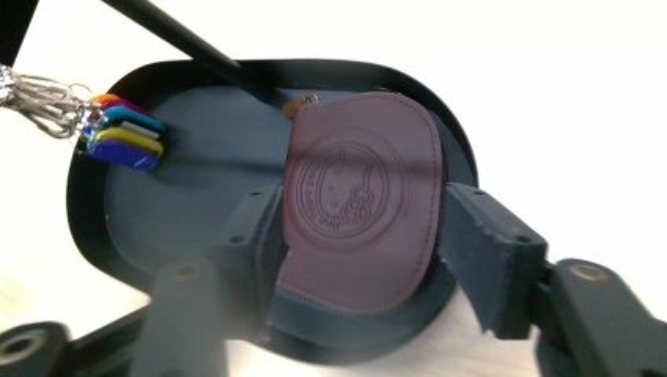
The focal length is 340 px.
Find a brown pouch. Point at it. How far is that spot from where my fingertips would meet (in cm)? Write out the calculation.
Where the fingertips would meet: pixel (360, 208), depth ≈ 11.2 cm
Brown pouch: pixel (364, 175), depth ≈ 16.2 cm
Ahead = object depth - fingertip depth = 16.2 - 11.2 = 5.0 cm
Right of the fingertips ≈ 0.6 cm
Down from the fingertips ≈ -1.3 cm
Straight-line distance = √(ahead² + right² + down²) = √(5.0² + 0.6² + (-1.3)²) = 5.2 cm
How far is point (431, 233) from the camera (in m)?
0.144
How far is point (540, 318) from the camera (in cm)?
6.9
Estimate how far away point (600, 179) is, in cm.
14.9
